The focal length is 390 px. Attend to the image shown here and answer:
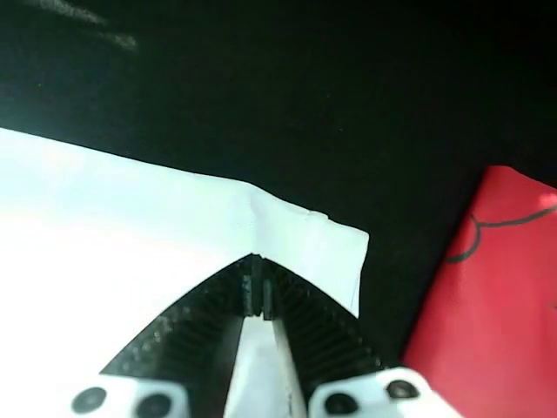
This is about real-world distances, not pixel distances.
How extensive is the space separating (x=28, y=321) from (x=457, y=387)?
18.9cm

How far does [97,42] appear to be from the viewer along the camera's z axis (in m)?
0.17

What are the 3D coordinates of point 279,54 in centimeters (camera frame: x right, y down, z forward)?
(0.2, -6.7, 17.7)

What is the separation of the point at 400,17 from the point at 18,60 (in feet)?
0.55

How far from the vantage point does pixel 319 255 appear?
184 mm

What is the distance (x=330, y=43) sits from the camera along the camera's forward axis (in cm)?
17.8

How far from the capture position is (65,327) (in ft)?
0.57

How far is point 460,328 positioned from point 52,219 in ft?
0.60

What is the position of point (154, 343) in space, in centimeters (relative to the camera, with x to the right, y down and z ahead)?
(-2.7, 3.2, 9.1)

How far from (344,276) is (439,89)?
98mm

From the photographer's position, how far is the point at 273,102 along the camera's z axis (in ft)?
0.59

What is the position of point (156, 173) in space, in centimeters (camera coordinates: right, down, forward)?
(-5.2, -1.3, 17.4)

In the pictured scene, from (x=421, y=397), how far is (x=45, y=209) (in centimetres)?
16.0

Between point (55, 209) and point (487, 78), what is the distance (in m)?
0.20

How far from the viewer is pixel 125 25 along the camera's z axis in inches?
6.70

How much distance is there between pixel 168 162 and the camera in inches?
7.01

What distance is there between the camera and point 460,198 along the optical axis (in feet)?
0.63

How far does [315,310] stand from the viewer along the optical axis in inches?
4.17
